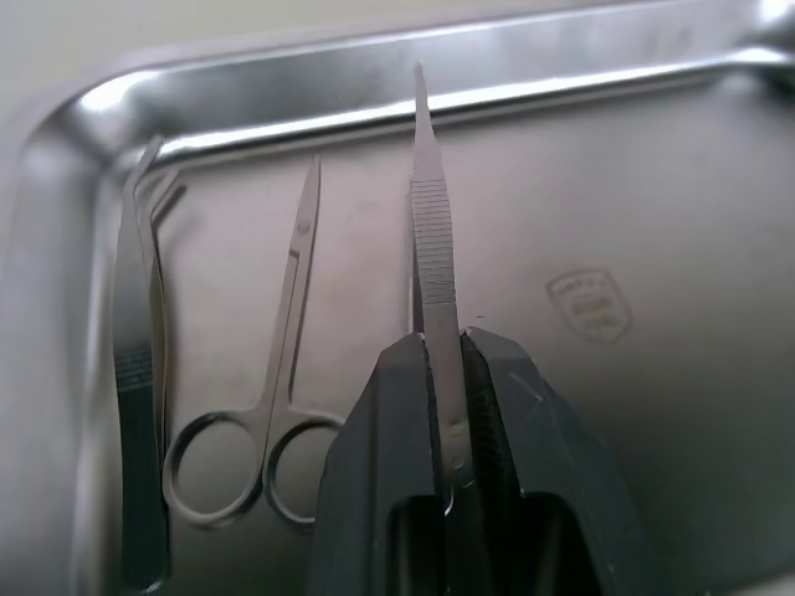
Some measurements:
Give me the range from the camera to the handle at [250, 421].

Seen from the camera, the handle at [250, 421] lies at a depth of 11.7 centimetres.

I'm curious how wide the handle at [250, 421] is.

The handle at [250, 421] is roughly 2.2 centimetres across.

